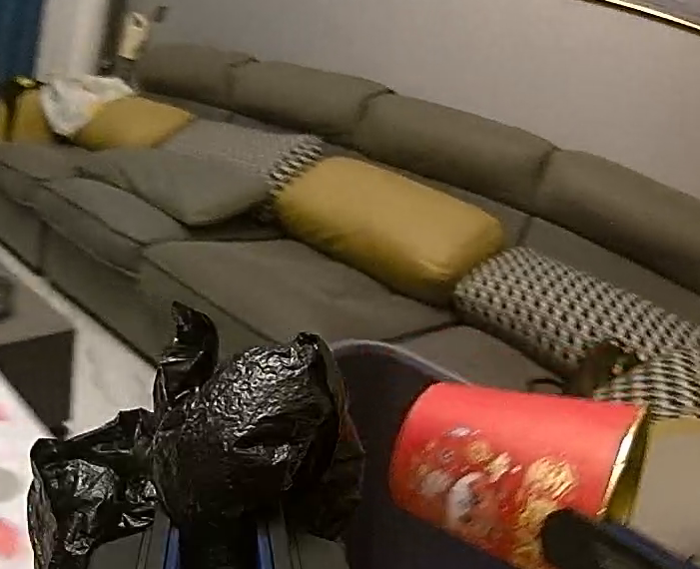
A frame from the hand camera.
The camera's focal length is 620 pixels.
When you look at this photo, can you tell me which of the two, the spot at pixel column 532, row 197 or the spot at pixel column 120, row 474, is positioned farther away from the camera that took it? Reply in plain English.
It would be the spot at pixel column 532, row 197.

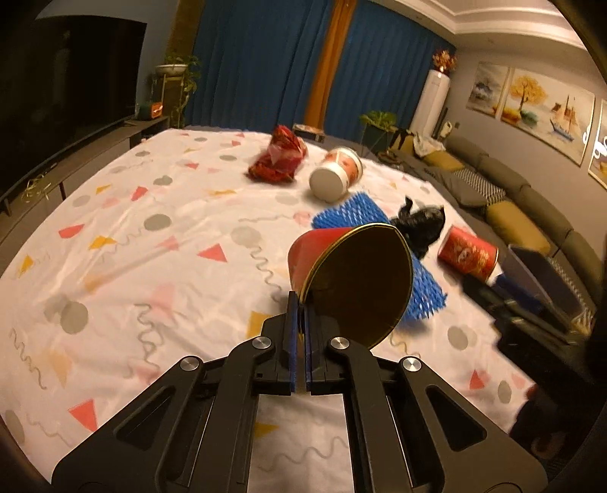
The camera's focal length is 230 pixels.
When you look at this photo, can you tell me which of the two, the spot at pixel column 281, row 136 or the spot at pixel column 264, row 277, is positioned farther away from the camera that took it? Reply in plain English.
It would be the spot at pixel column 281, row 136.

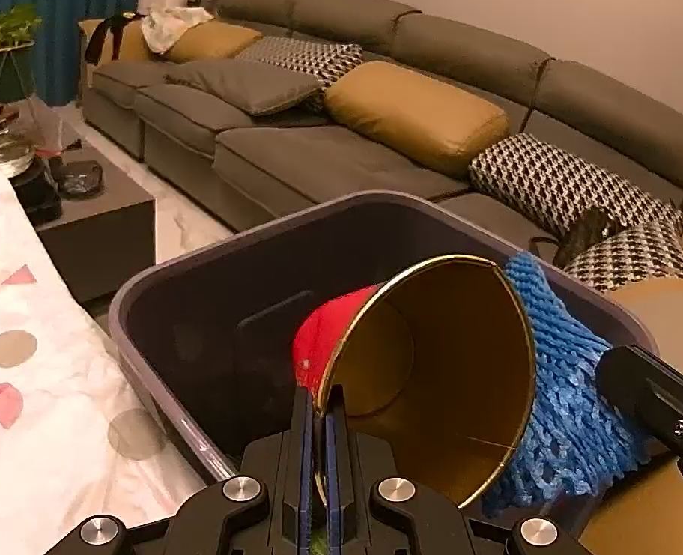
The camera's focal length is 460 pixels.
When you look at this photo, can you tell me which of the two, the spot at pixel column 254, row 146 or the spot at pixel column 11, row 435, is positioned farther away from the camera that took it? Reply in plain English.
It would be the spot at pixel column 254, row 146.

